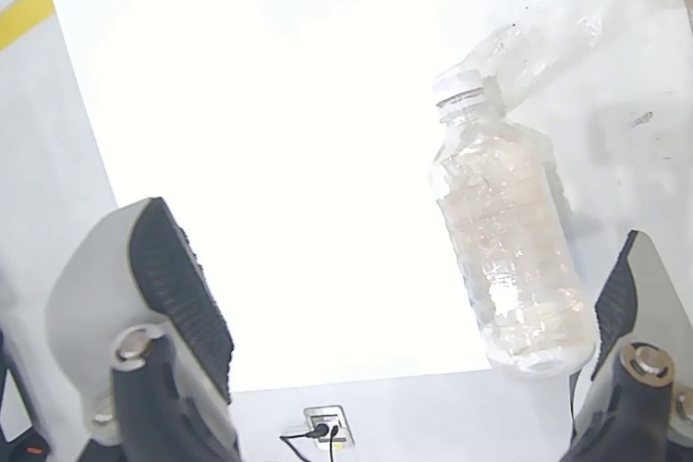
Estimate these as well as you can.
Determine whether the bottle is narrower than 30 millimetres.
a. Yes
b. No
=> b
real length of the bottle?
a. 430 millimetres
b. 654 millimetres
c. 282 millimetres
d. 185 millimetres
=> d
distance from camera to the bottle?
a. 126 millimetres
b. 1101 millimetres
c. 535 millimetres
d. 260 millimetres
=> d
